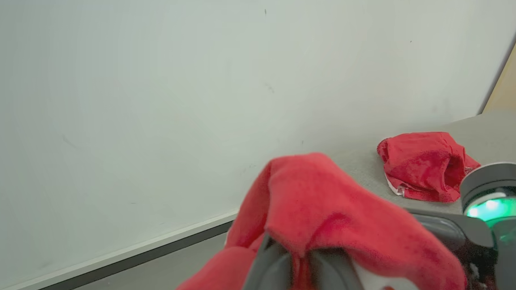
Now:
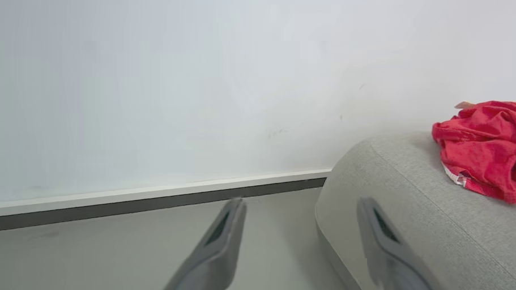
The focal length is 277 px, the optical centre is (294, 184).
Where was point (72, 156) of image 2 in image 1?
[71, 232]
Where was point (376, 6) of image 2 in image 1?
[310, 46]
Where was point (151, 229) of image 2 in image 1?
[153, 279]
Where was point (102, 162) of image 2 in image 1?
[98, 231]
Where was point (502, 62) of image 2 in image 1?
[440, 58]
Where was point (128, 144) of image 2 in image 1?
[118, 211]
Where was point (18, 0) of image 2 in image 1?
[1, 120]
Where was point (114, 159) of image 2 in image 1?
[108, 226]
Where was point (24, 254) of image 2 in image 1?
out of view
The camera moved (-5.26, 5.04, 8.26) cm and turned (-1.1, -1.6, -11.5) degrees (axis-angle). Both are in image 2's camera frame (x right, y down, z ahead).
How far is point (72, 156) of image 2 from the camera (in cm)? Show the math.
Match in image 1: (71, 232)
Lens distortion: too large to triangulate
Estimated depth ~ 52.1 cm
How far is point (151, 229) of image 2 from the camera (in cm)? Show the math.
Match in image 1: (153, 279)
Lens distortion: small
Corrected for the turn = (153, 279) rotated by (1.1, 1.6, 11.5) degrees = (148, 243)
Disparity in y = 243 - 229 = 14 px
Pixels from centre = 243 - 184 = 59 px
Depth = (focal length * move down - pixels from centre * move ahead) / disparity = (277 * 5.04 - 59 * 8.26) / 14 = (1396.08 - 487.34) / 14 = 908.74 / 14 = 64.9 cm
